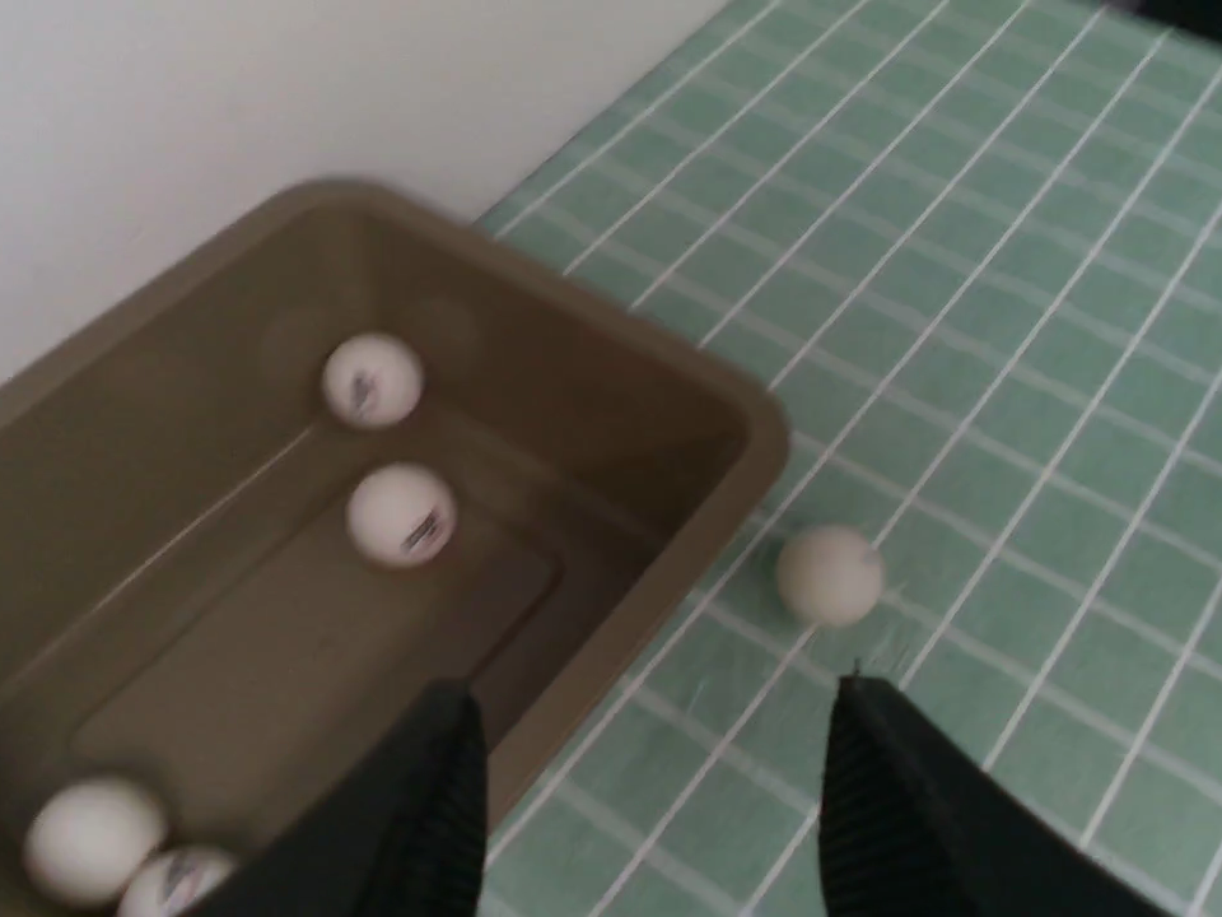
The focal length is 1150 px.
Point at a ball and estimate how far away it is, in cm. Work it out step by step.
Position in the image: (828, 575)
Endpoints: (775, 576), (882, 576)
Span in pixels = 882 - 775 = 107 px
True span ≈ 4.1 cm
Depth = focal length * true span / span in pixels = 1150 * 4.1 / 107 = 44.1 cm
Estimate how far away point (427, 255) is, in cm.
44.1
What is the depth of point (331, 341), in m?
0.482
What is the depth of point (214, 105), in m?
0.402
